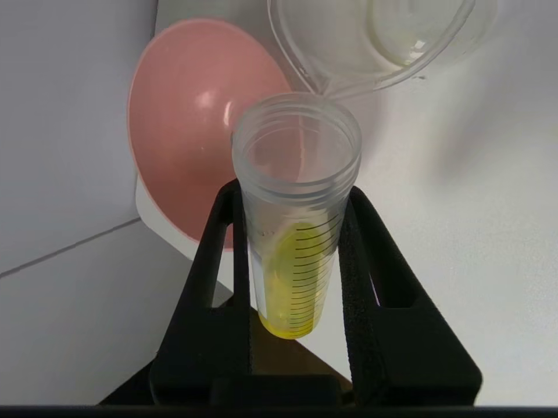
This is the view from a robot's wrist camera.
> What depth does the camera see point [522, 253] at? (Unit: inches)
It's 9.4 in away.
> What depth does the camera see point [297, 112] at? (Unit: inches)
It's 4.6 in away.
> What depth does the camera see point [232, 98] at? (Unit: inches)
It's 11.6 in away.
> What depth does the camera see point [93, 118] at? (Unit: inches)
It's 12.7 in away.
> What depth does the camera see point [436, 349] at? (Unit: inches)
It's 2.7 in away.
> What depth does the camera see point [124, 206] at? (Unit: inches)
It's 16.2 in away.
